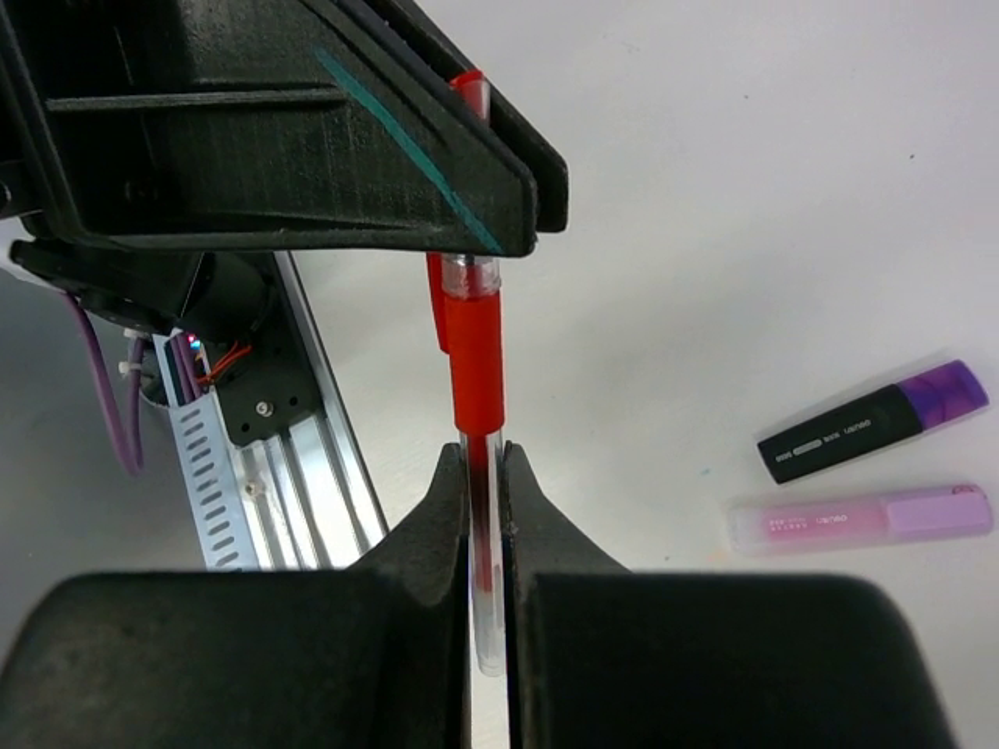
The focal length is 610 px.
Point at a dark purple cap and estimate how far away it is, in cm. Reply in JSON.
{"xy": [942, 394], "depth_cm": 29.6}
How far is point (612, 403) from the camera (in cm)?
35.6
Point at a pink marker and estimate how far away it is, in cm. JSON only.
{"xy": [952, 511], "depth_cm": 28.3}
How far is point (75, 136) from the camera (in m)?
0.100
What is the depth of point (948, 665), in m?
0.283
